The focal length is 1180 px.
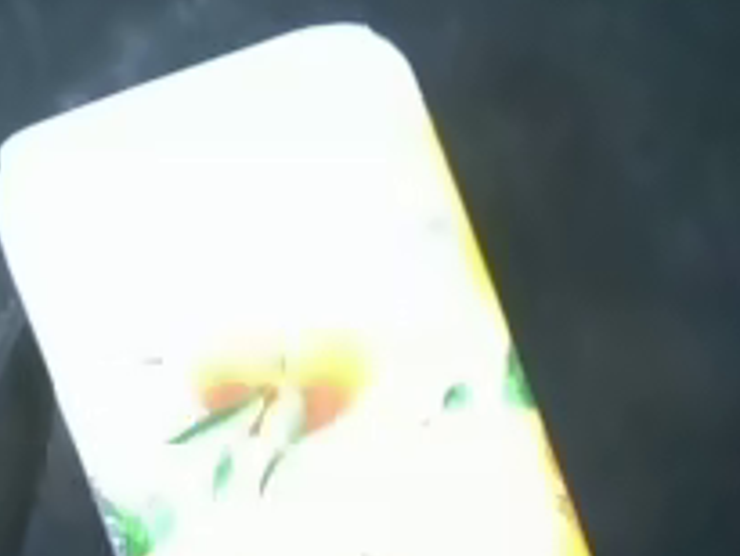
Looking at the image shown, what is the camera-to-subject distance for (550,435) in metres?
0.144

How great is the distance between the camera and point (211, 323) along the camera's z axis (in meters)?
0.106

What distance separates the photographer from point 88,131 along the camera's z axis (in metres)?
0.111

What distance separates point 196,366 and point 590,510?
6.1cm

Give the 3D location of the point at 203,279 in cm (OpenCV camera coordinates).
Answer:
(-1.5, 0.0, 10.7)

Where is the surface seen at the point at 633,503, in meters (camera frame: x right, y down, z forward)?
(0.033, 0.028, 0.143)

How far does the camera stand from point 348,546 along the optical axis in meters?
0.104

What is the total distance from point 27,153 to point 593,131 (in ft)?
0.231

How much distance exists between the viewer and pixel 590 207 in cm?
14.7

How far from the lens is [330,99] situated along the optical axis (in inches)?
4.36

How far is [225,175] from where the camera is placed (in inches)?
4.30

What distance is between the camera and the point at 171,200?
10.9 centimetres

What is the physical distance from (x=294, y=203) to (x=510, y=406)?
0.027 m

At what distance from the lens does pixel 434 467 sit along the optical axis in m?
0.105

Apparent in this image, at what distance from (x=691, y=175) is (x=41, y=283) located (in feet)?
0.268

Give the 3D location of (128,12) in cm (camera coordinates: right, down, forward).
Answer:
(-3.0, -3.2, 14.9)
